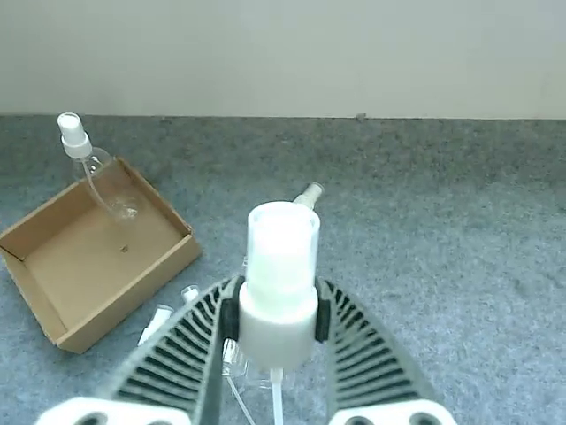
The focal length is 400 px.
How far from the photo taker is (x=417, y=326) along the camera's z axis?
0.371 metres

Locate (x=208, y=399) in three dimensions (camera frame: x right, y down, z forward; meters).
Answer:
(-0.017, 0.038, 0.082)

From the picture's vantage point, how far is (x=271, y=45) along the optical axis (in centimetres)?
43.1

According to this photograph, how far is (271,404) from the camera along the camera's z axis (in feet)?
1.139

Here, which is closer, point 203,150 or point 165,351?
point 165,351

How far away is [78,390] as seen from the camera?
36.7cm

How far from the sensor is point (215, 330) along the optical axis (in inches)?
4.02

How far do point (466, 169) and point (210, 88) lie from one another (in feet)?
1.045

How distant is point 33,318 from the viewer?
0.408m

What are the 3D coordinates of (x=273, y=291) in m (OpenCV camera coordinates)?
(-0.005, 0.022, 0.111)

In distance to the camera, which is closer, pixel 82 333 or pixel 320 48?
pixel 82 333

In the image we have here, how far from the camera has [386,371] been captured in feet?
0.289

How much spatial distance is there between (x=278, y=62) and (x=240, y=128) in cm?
10.6

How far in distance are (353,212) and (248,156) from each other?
15.1cm

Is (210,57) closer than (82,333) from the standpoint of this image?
No

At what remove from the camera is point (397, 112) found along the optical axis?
0.497 metres

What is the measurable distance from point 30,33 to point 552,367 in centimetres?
62.9
